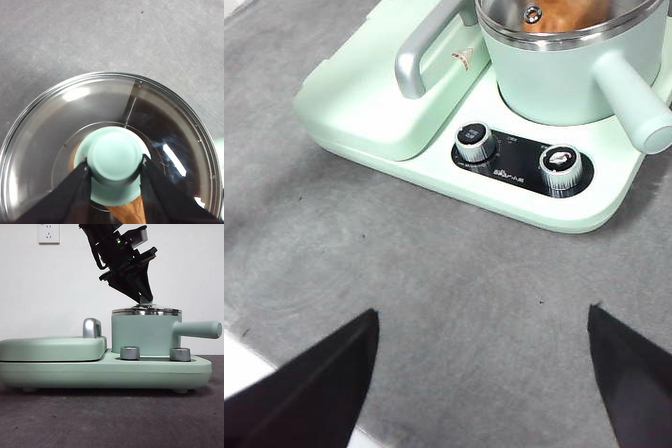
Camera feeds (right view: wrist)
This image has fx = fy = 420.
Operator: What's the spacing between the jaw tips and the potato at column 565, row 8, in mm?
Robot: I estimate 298 mm.
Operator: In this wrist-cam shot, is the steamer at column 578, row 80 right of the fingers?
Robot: Yes
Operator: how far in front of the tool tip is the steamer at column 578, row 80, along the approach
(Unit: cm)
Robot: Estimated 24.2 cm.
